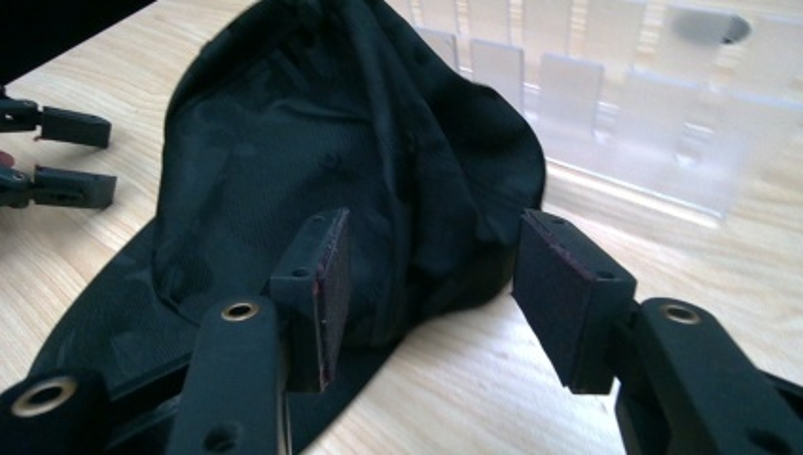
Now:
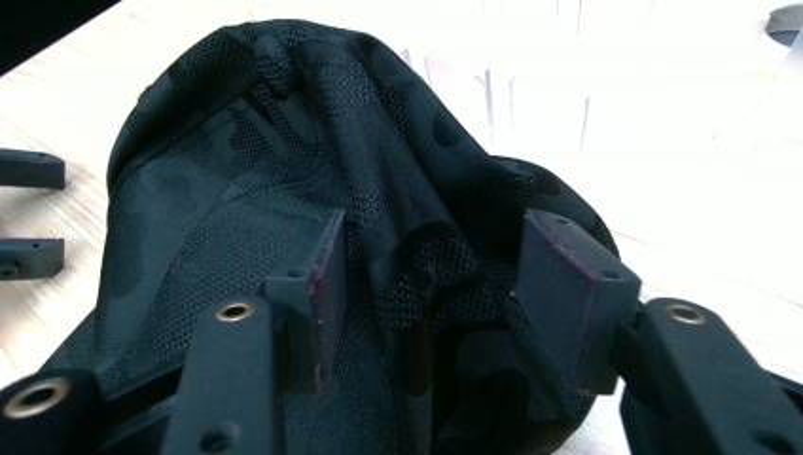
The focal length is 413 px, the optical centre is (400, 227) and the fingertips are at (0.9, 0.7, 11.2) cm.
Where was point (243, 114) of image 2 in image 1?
[277, 62]
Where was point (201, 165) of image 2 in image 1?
[241, 105]
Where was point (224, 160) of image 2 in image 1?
[259, 100]
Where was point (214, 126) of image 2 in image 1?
[254, 74]
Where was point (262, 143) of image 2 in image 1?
[290, 85]
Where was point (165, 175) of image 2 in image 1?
[213, 112]
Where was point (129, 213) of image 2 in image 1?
[183, 142]
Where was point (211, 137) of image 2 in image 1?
[250, 82]
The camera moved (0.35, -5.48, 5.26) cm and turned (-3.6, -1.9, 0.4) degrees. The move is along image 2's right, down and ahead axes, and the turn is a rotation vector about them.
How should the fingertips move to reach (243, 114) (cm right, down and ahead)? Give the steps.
In image 1: (277, 62)
Lens distortion: small
Without the rotation = (277, 62) rotated by (3.6, 1.9, -0.4) degrees = (287, 34)
Parallax in y = 34 − 114 = -80 px
Pixels from centre = 34 − 227 = -193 px
Depth = (focal length × move down − pixels from centre × move ahead) / parallax = (413 × (-5.48) − (-193) × 5.26) / (-80) = (-2263.24 − (-1015.18)) / (-80) = -1248.06 / (-80) = 15.6 cm
Right of the camera = (x − centre x) × depth / focal length = (243 − 400) × 15.6 / 413 = -5.9 cm
Down from the camera = (y − centre y) × depth / focal length = (114 − 227) × 15.6 / 413 = -4.3 cm
Offset = (right, down, depth) − fingertips = (-5.9, -4.3, 15.6) − (0.9, 0.7, 11.2) = (-6.8, -5.0, 4.4) cm
Between the fingers? no
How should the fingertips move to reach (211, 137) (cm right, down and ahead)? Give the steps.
In image 1: (250, 82)
Lens distortion: small
Without the rotation = (250, 82) rotated by (3.6, 1.9, -0.4) degrees = (261, 55)
Parallax in y = 55 − 137 = -82 px
Pixels from centre = 55 − 227 = -172 px
Depth = (focal length × move down − pixels from centre × move ahead) / parallax = (413 × (-5.48) − (-172) × 5.26) / (-82) = (-2263.24 − (-904.72)) / (-82) = -1358.52 / (-82) = 16.6 cm
Right of the camera = (x − centre x) × depth / focal length = (211 − 400) × 16.6 / 413 = -7.6 cm
Down from the camera = (y − centre y) × depth / focal length = (137 − 227) × 16.6 / 413 = -3.6 cm
Offset = (right, down, depth) − fingertips = (-7.6, -3.6, 16.6) − (0.9, 0.7, 11.2) = (-8.5, -4.3, 5.4) cm
Between the fingers? no
